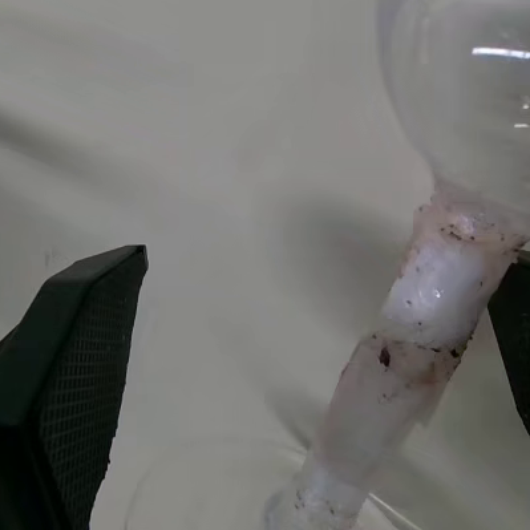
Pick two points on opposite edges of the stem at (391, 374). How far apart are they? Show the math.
Real span ≈ 1.6 cm
Edges: (352, 353), (439, 401)
Span in the image = sqrt((439 - 352)^2 + (401 - 353)^2) = 99 px
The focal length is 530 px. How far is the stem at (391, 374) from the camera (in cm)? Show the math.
Distance = focal length * real span / span in the image = 530 * 1.6 / 99 = 8.6 cm
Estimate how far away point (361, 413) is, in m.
0.089
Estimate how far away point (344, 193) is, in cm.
14.2
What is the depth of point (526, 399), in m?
0.083
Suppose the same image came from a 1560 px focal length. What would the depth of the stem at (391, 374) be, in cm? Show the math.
Distance = focal length * real span / span in the image = 1560 * 1.6 / 99 = 25.2 cm
